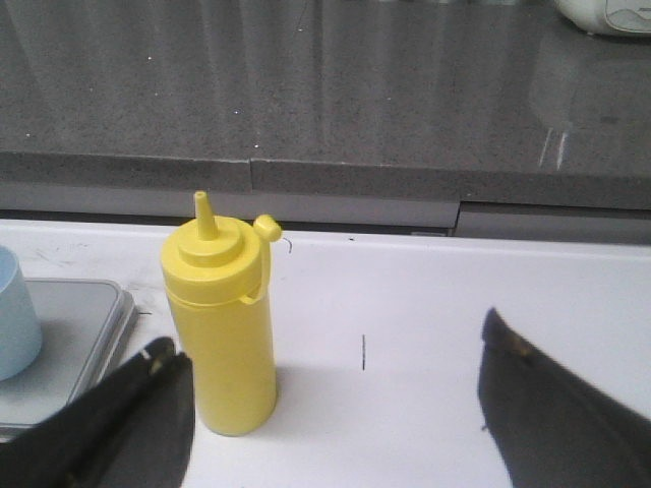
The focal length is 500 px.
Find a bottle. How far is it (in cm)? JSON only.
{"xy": [216, 258], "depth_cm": 28.1}
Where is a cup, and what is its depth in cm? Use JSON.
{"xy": [21, 338], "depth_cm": 35.9}
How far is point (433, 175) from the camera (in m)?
0.508
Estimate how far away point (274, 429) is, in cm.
38.1
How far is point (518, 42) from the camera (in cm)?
80.4
